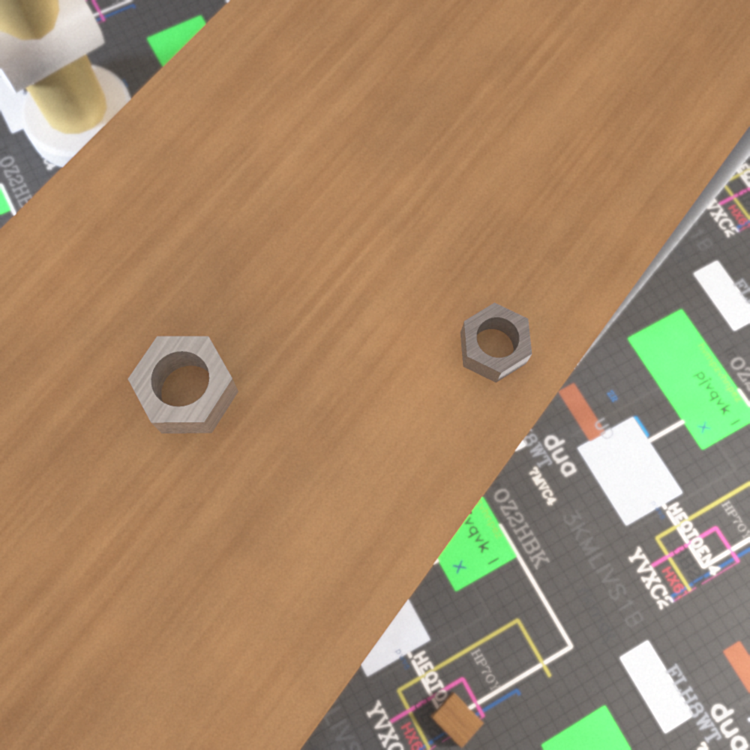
Operator: Check whether the distance from the camera to the block located at <457, 719> is below 50 cm.
Robot: No
Operator: Which is nearer to the camera, would you say: the surface at <711, 620> or the surface at <709, 157>?
Robot: surface at <709, 157>
Operator: How far into the scene is the nut located at <170, 361>, counting from the camera (centimeters)? Number only.
Robot: 24.6
Operator: distance from camera to the surface at <52, 148> (centimeters)? Number only.
Robot: 94.5
Operator: Along the viewing direction, how far away is the surface at <566, 245> (centimeters)? Number only.
Robot: 26.9
Operator: How far away from the viewer does the surface at <370, 535> sit (centimeters)? Number only.
Robot: 24.0
Operator: Figure out the depth difference between the surface at <263, 64> and the closer surface at <21, 490>
(in centimeters) Number only.
Robot: 4.5
